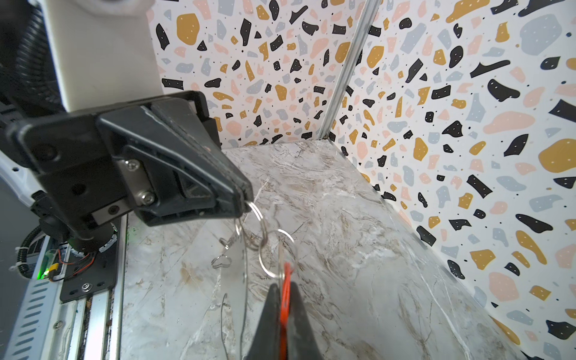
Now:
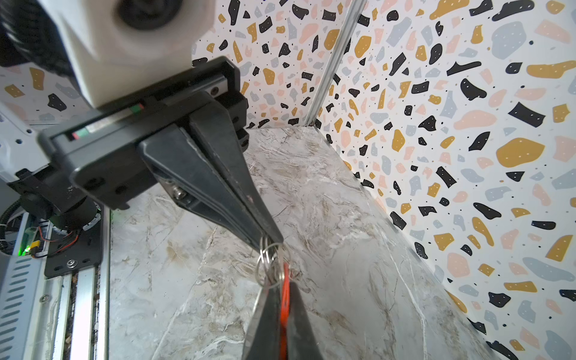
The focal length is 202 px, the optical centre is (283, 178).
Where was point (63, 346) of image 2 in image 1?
out of view
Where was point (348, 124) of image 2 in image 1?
[364, 135]
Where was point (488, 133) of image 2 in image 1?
[526, 136]
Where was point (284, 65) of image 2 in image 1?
[296, 80]
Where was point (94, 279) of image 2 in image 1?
[107, 303]
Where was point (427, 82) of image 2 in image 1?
[448, 86]
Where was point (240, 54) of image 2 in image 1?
[252, 72]
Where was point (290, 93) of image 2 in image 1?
[302, 107]
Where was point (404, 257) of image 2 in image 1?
[437, 277]
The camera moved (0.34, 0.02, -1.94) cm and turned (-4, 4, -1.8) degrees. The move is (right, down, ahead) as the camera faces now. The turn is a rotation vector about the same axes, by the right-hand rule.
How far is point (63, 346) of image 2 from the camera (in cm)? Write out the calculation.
Match in image 1: out of view, so can't triangulate
Depth ≈ 29.3 cm
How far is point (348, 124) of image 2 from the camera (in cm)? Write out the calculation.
Match in image 1: (364, 135)
Lens distortion: small
Corrected for the turn = (364, 135) rotated by (4, -4, 1.8) degrees = (351, 124)
Disparity in x = 351 − 348 = 3 px, too small to triangulate
Depth ≈ 78.4 cm
